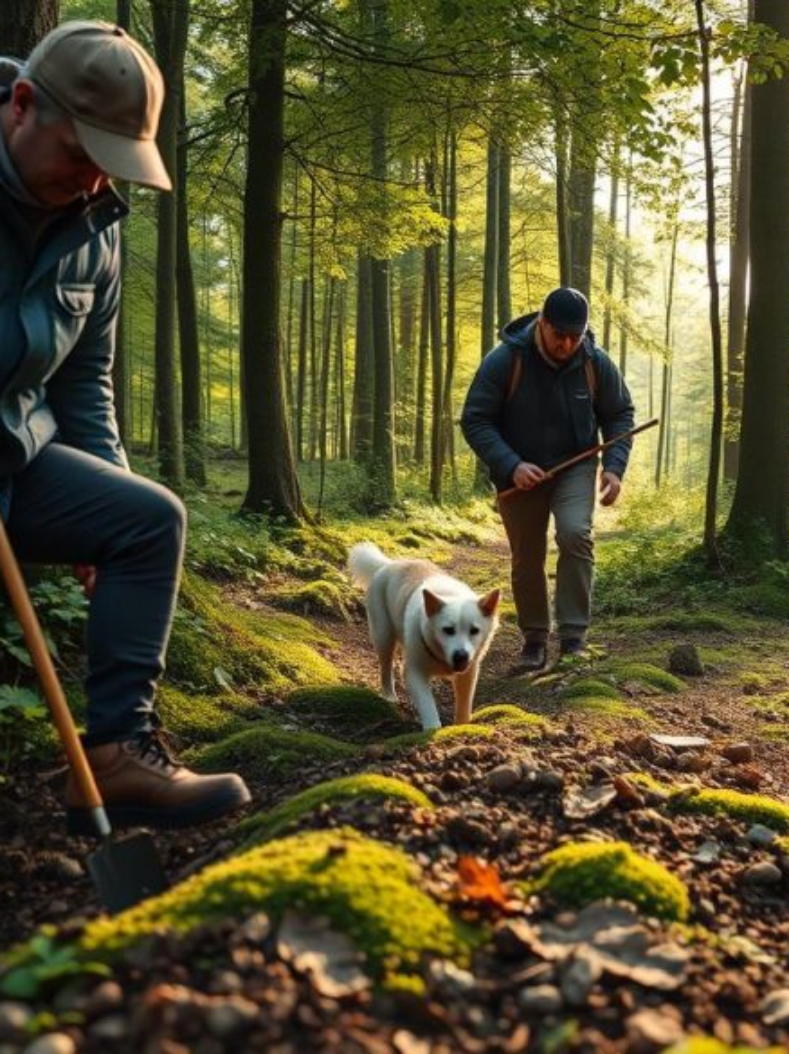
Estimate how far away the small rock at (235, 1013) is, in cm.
178.7
